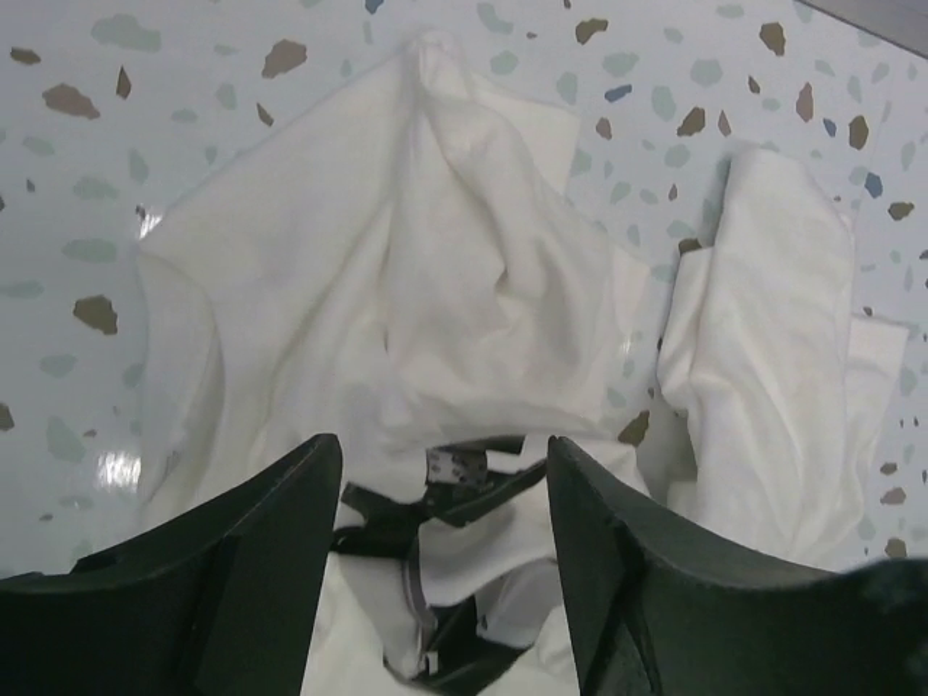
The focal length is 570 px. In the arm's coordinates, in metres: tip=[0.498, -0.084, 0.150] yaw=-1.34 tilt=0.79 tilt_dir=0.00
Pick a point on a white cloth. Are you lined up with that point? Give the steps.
White cloth: pixel (780, 380)
Going straight down, the gripper lands at: (392, 380)
Error right in the image ≈ 0.210 m
Error up in the image ≈ -0.002 m
Image right, in the arm's axes = (cos(yaw), sin(yaw)) = (cos(-1.34), sin(-1.34)) = (0.229, -0.973)
Image up, in the arm's axes = (-sin(yaw), cos(yaw)) = (0.973, 0.229)
Move = error right × image right + error up × image up = 0.210 × (0.229, -0.973) + (-0.002) × (0.973, 0.229) = (0.046, -0.205) m
Goal = tip + move = (0.498, -0.084) + (0.046, -0.205) = (0.544, -0.289) m
Distance to move = √(0.046² + (-0.205)²) = 0.210 m
Lined up (within 0.02 m)? 0.210 ≥ 0.02, so no
